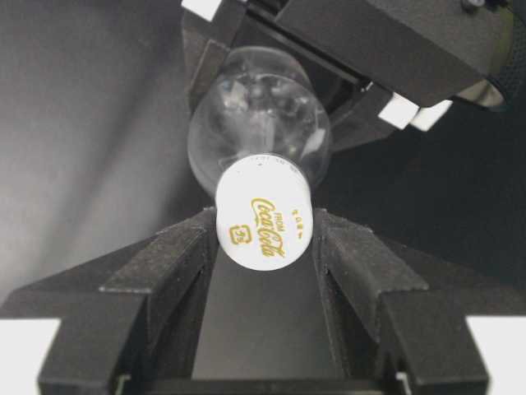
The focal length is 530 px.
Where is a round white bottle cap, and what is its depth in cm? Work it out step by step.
Pixel: (264, 205)
Endpoints: (262, 154), (266, 270)
Span in the image = √((266 - 262)² + (270 - 154)²) = 116 px
True span ≈ 3.7 cm
Depth = focal length · true span / span in the image = 530 · 3.7 / 116 = 16.9 cm
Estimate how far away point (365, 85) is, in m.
0.253
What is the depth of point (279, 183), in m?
0.157
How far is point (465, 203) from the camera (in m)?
0.364
